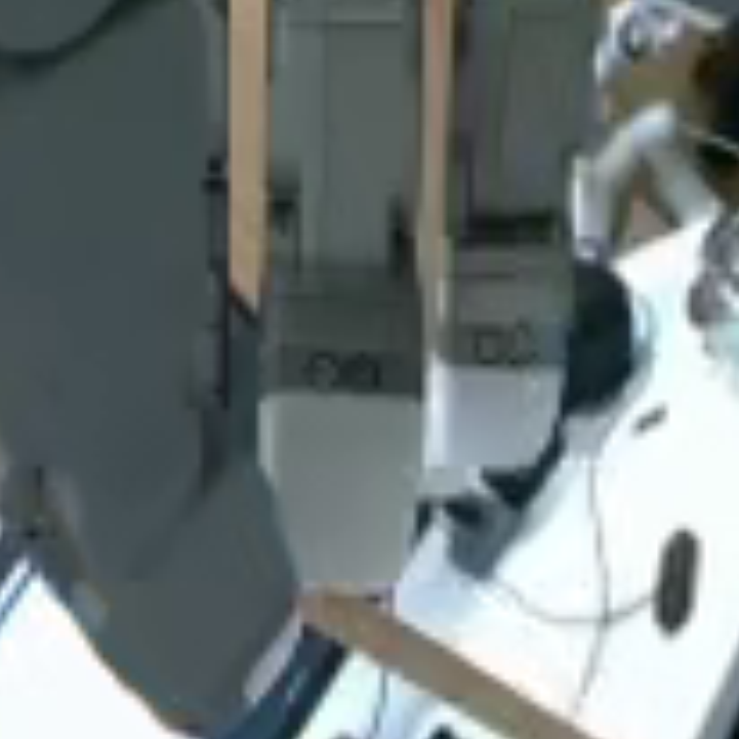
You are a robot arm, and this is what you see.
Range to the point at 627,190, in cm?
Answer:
266.8
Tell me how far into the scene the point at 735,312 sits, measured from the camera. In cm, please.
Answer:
79.6
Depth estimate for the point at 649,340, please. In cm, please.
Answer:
99.5
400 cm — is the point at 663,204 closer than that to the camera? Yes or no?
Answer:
yes
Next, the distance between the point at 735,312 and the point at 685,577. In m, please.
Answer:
0.176
